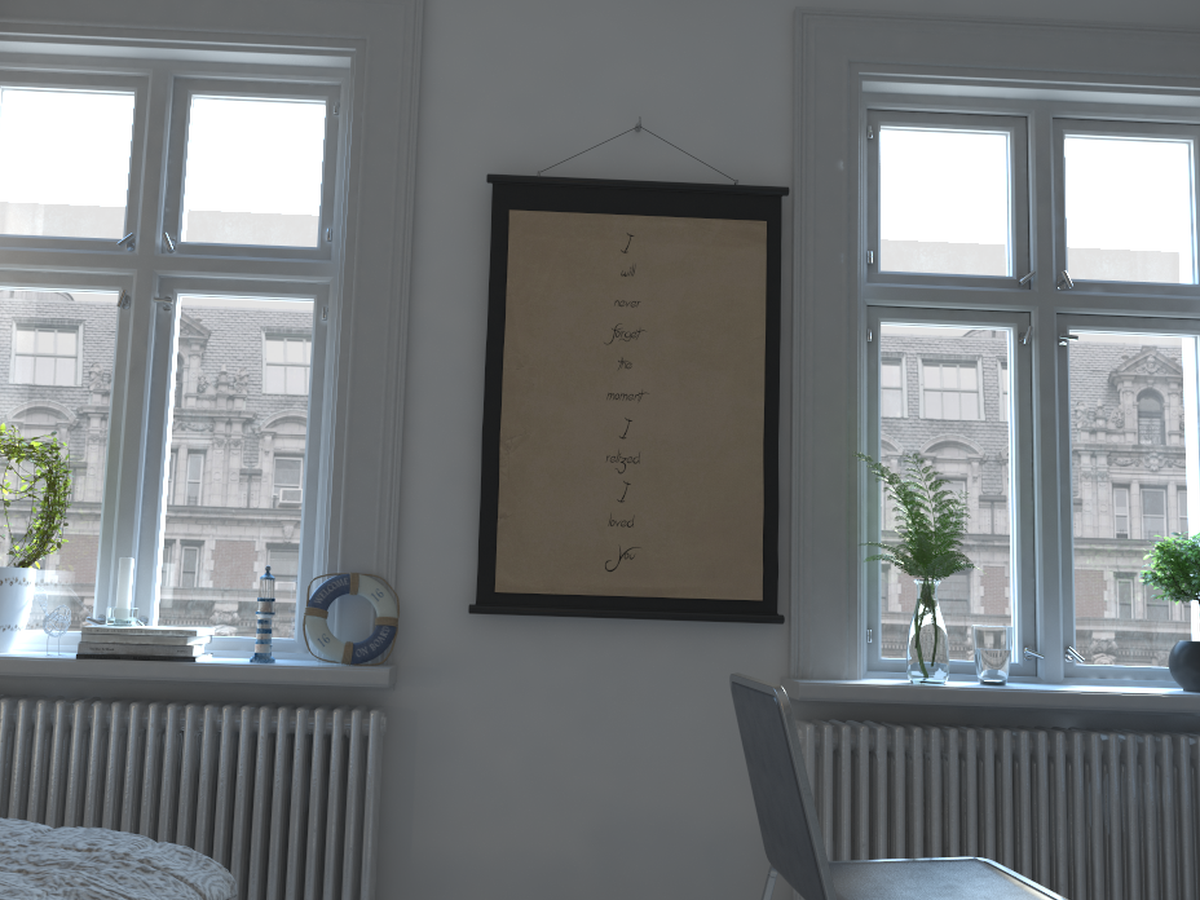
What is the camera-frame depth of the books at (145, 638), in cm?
280.3
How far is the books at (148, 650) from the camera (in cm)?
280.6
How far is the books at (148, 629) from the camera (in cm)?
280.5
